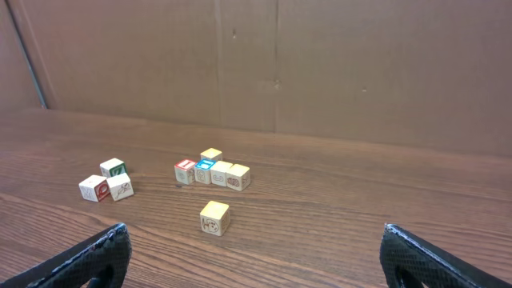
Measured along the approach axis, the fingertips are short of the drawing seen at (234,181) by 29 cm.
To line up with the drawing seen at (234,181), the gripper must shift left.
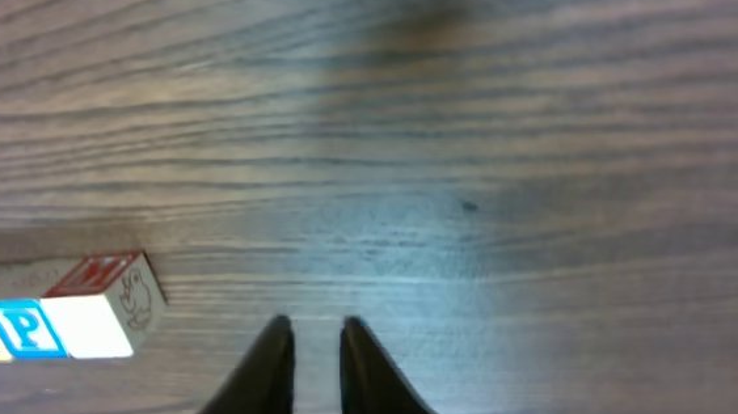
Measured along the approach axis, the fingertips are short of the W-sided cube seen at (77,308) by 5 cm.
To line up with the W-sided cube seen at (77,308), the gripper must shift left.
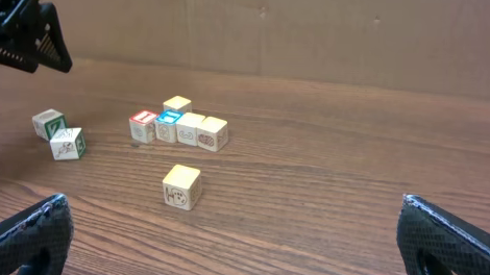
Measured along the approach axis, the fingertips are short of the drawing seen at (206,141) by 29 cm.
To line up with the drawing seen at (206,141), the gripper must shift left.
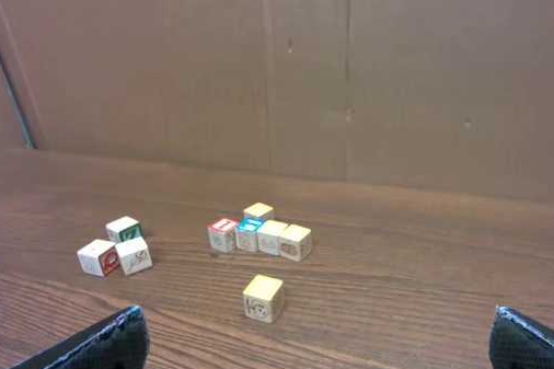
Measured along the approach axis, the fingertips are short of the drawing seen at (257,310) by 19 cm.
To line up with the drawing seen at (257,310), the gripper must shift left.
